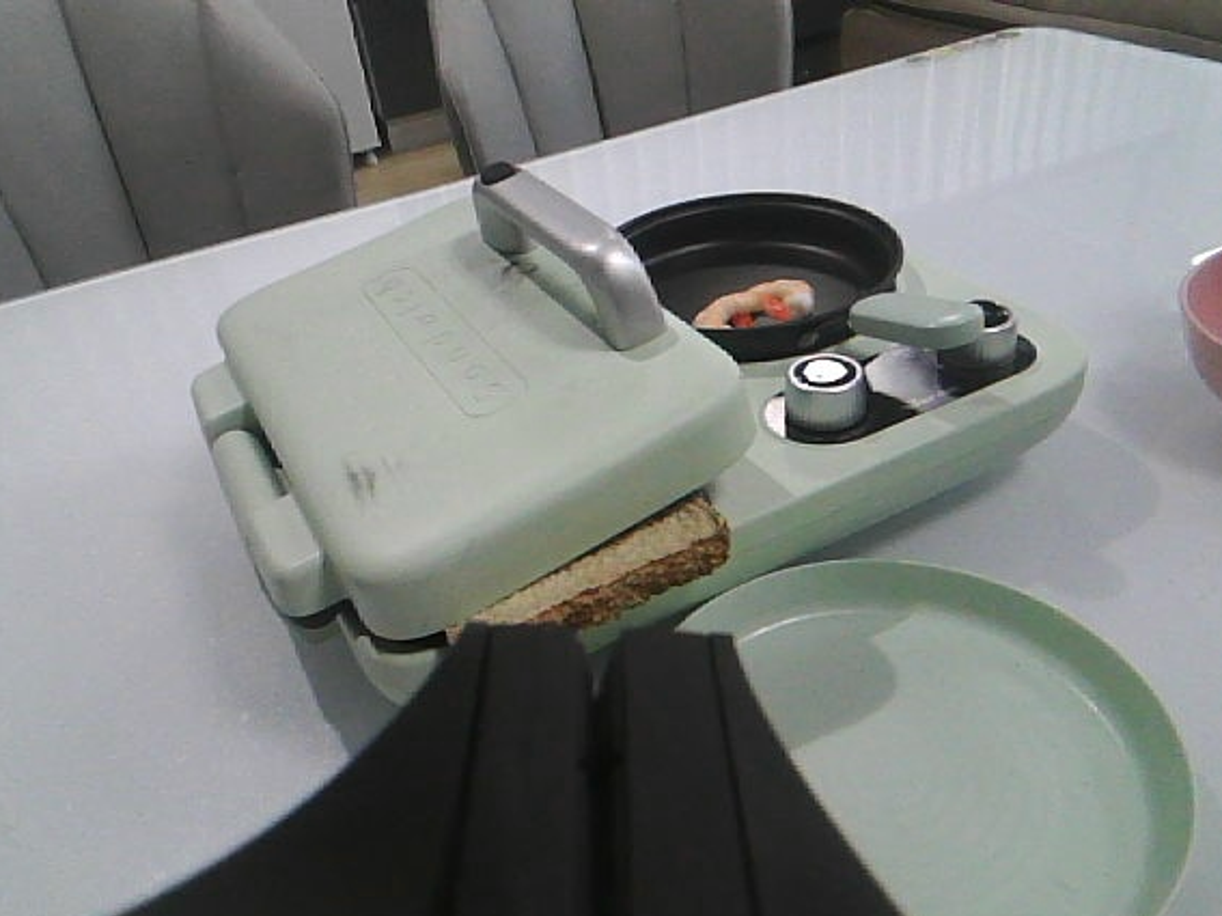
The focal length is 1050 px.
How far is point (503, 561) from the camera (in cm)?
36.0
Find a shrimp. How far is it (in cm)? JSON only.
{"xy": [787, 300], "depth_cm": 53.3}
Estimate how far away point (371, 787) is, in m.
0.083
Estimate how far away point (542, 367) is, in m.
0.412
